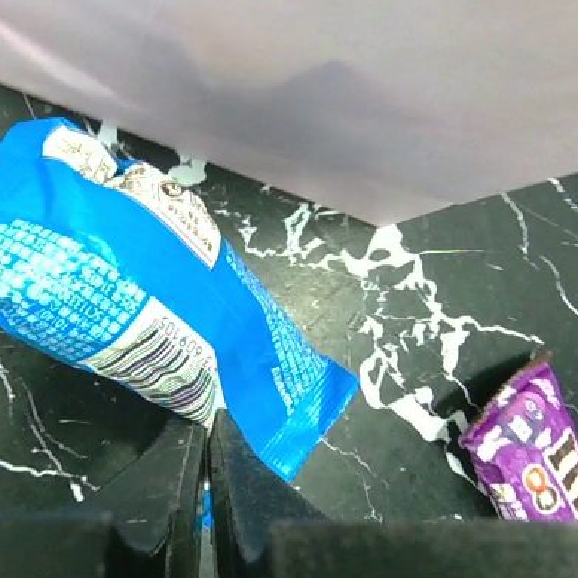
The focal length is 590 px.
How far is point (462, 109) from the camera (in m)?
0.122
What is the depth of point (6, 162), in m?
0.104
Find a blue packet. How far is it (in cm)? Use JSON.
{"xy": [103, 265], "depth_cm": 9.7}
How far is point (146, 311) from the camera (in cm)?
10.5
